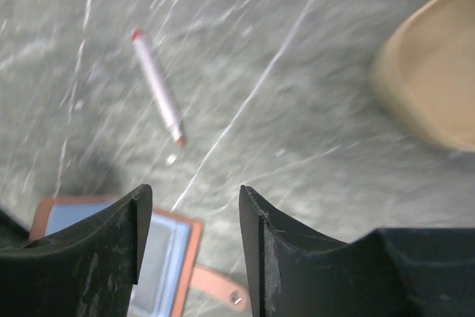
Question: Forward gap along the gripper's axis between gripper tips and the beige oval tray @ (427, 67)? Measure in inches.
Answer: 4.4

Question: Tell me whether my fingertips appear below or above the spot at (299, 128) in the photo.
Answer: below

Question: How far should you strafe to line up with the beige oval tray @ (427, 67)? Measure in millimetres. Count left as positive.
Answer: -175

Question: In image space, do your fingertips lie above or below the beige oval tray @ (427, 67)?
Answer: below

